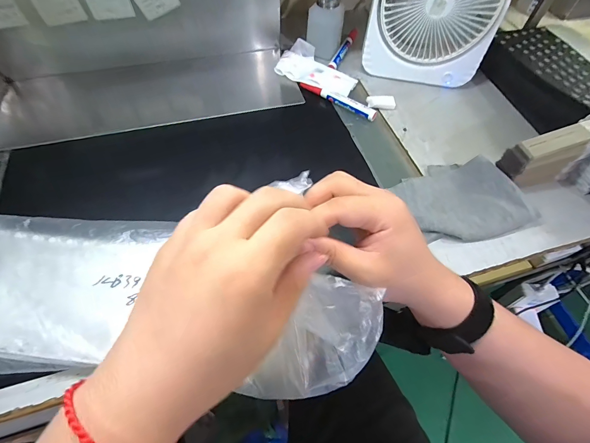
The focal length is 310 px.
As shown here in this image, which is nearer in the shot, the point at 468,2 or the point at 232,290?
the point at 232,290

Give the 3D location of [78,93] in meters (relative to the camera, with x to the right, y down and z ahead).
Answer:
(-0.417, -0.245, 0.592)

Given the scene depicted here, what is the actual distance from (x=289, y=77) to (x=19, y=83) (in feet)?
1.546

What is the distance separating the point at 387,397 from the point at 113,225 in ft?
1.634

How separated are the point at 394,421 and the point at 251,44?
721 mm

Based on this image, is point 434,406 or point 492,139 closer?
point 492,139

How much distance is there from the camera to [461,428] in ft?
2.300

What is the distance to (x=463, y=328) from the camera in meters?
0.246

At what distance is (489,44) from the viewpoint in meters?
0.486

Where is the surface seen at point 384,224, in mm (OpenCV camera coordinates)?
(62, 2, 213)

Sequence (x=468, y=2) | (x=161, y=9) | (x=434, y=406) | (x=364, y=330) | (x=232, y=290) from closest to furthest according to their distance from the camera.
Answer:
(x=232, y=290) → (x=364, y=330) → (x=468, y=2) → (x=161, y=9) → (x=434, y=406)

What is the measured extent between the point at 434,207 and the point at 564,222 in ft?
0.580

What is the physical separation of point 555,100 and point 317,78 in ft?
1.194

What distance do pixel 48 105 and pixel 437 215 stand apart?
27.71 inches

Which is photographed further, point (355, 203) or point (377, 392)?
point (377, 392)

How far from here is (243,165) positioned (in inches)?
17.01

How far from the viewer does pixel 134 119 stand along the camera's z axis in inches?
25.29

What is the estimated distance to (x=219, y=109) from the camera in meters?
0.685

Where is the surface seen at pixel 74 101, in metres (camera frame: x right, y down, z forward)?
(-0.428, -0.233, 0.597)

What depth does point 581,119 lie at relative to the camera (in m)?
0.412

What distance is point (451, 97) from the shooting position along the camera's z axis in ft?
1.772

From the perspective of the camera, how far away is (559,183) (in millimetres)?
450

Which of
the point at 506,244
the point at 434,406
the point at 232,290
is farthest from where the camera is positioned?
the point at 434,406
